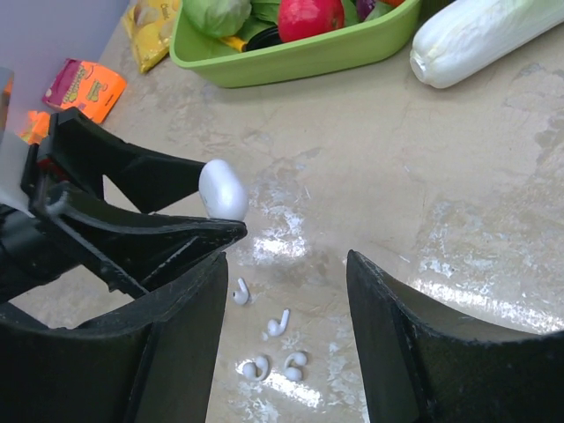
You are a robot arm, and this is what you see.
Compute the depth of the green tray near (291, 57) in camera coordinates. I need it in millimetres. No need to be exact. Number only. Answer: 417
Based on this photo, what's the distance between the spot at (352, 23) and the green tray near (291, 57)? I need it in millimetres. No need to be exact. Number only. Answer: 95
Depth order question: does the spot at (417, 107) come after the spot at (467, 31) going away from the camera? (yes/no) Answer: yes
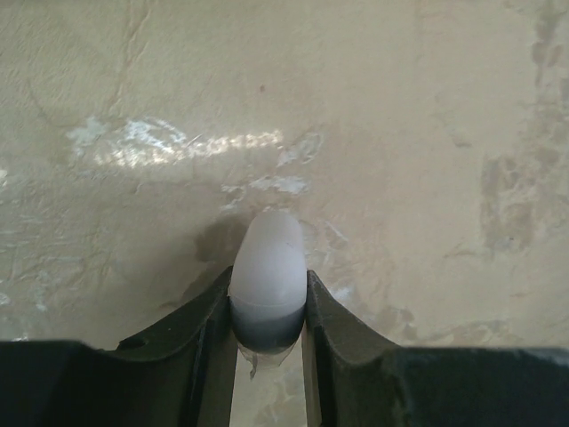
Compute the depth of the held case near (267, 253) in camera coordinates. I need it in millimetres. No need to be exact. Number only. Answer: 109
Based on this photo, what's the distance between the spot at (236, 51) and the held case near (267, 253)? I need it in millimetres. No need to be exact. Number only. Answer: 107
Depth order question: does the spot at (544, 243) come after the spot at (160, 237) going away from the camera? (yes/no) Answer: yes
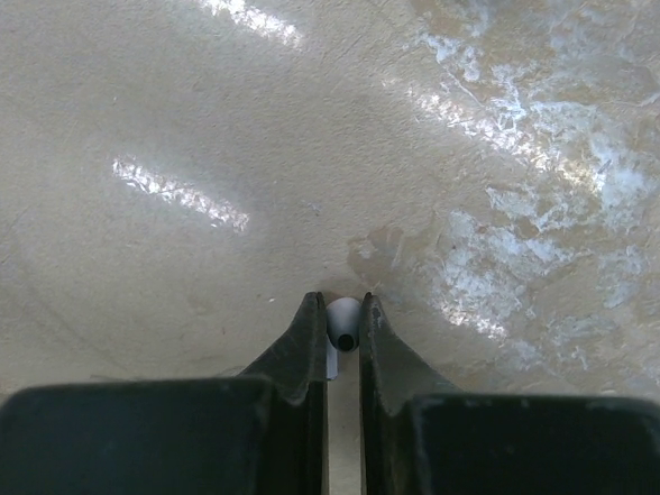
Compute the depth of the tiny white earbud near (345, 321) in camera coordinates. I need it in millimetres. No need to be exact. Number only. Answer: 146
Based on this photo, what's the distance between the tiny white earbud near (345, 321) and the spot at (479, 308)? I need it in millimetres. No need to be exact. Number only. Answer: 46
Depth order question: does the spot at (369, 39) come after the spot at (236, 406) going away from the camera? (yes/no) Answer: yes
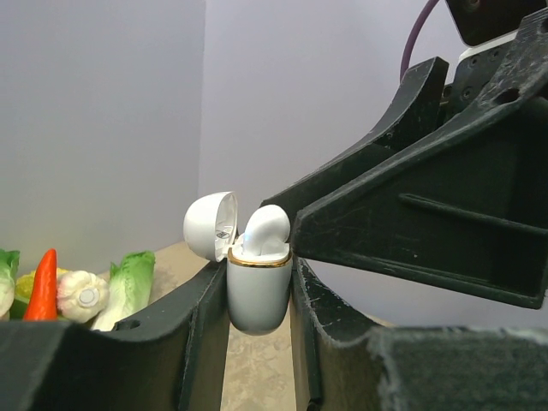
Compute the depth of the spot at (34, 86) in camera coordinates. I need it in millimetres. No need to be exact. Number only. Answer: 538
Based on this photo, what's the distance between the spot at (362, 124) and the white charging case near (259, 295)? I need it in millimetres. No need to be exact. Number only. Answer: 632
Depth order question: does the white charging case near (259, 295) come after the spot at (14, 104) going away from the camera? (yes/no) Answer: no
